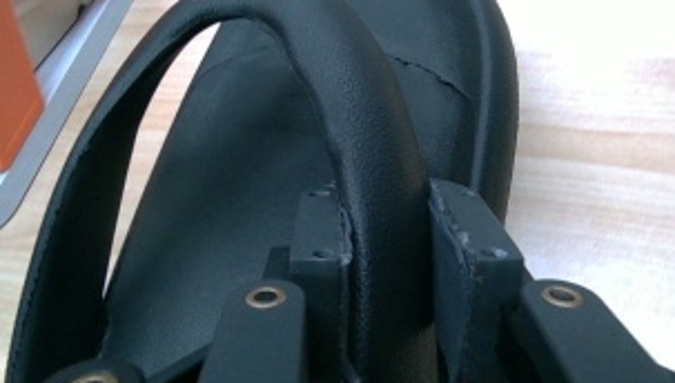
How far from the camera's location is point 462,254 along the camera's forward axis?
0.074 metres

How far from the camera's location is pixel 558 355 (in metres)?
0.058

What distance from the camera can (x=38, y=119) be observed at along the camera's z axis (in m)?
0.226

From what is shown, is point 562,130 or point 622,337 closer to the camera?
point 622,337

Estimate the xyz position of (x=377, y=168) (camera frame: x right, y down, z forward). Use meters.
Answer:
(0.007, -0.004, 0.087)

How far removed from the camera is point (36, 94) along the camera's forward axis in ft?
0.734

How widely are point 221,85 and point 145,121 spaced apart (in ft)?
0.191

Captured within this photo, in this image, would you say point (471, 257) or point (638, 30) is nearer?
point (471, 257)

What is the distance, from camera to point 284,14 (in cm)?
10.5

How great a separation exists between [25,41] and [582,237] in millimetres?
256

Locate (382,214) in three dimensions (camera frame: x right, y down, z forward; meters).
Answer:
(0.008, 0.004, 0.085)

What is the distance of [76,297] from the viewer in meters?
0.168

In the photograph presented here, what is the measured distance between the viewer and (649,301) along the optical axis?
5.53 inches

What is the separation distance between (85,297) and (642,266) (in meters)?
0.184

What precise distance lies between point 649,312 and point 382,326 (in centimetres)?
10.2

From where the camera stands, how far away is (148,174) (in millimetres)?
212

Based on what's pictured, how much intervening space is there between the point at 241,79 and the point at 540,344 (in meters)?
0.152

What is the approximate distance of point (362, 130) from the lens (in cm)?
8.8

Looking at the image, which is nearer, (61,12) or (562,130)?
(562,130)

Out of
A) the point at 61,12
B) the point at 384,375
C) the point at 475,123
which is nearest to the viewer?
the point at 384,375

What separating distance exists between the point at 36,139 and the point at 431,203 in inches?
8.21

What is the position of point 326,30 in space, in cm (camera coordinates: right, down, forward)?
(-0.2, -3.2, 9.6)

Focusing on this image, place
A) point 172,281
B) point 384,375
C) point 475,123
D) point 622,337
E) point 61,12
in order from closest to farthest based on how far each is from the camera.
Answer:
point 622,337, point 384,375, point 475,123, point 172,281, point 61,12
